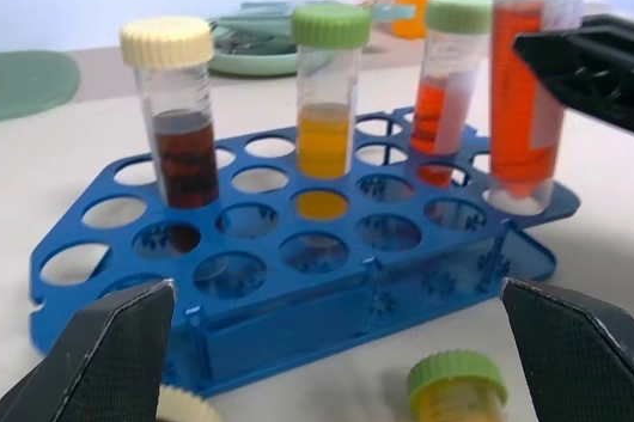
(1) Looking from the camera, on which side of the green cap located at column 325, row 25 would you fail to find the yellow test tube, left or right?
(1) right (2) left
Solution: (2)
(2) After a 180-degree roll of the camera about its lens axis, is the yellow test tube pictured to the left or right of the cream cap located at column 160, row 42?
(1) left (2) right
Solution: (1)
(3) Which way, left or right in the camera's view, would the cream cap located at column 160, row 42 move if kicked on the side turned toward the green cap located at column 325, row 25?
(1) left (2) right
Solution: (1)
(4) Suppose the image is mirrored top-to-bottom; is the green cap located at column 325, row 25 then positioned lower in it than the yellow test tube?
(1) no (2) yes
Solution: (2)
